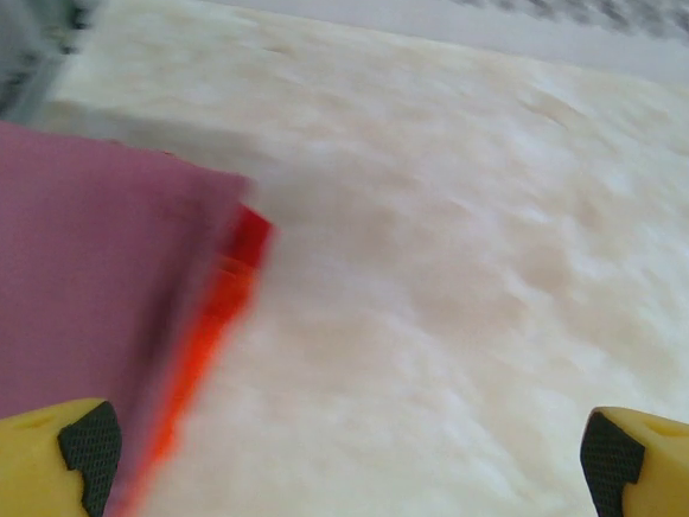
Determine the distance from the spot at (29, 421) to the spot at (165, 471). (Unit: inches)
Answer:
approx. 6.6 in
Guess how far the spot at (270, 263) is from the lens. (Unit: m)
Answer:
approx. 0.283 m
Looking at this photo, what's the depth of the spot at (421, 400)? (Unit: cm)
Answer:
approx. 25.5 cm
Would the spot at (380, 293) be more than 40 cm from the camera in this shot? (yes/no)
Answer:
no
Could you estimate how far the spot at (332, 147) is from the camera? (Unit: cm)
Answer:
approx. 32.6 cm
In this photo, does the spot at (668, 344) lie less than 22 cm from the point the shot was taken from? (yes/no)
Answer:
no
